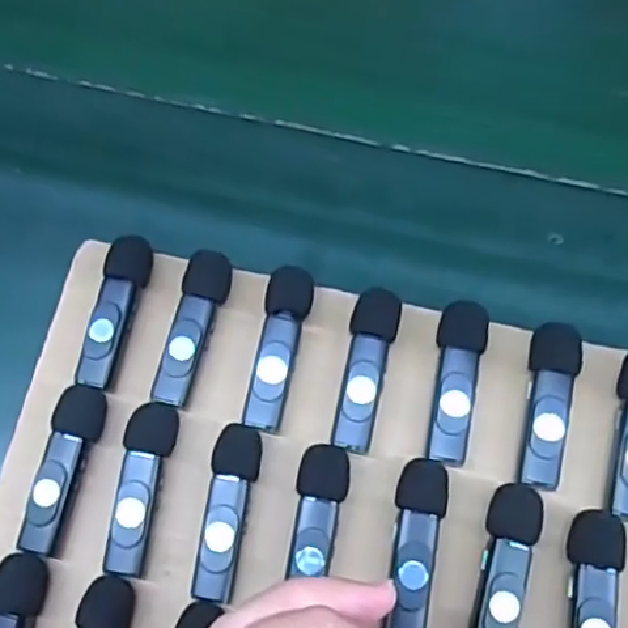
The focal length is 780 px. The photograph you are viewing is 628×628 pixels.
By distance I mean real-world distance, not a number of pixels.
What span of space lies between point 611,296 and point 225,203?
0.169m

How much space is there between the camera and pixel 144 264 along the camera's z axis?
32.4 centimetres

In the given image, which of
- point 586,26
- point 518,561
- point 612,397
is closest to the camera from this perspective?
point 518,561

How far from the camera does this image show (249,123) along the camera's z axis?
1.218 feet

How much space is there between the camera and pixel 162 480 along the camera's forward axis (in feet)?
0.983

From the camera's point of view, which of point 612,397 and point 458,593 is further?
point 612,397

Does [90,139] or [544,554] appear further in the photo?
[90,139]

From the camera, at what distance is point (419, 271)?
336mm

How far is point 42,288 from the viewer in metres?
0.329

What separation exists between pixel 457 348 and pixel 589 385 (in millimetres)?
57

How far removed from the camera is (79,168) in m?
0.353

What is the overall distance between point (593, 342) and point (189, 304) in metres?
0.164

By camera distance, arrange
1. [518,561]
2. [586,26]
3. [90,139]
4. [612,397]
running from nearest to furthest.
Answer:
1. [518,561]
2. [612,397]
3. [90,139]
4. [586,26]

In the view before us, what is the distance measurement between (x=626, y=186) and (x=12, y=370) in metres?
0.283

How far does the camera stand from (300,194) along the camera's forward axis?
0.348 metres

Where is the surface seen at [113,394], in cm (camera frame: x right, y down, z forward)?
(-8.1, 3.2, 31.0)

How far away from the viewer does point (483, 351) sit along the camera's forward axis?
1.026 ft

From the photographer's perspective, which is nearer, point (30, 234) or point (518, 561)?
point (518, 561)

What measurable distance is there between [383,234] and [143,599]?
17.8 cm

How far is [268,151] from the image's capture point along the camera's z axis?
0.360m

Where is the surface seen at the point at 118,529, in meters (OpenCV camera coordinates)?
(-0.072, 0.079, 0.281)

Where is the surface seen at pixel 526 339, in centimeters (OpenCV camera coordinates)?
(8.4, 1.0, 31.4)
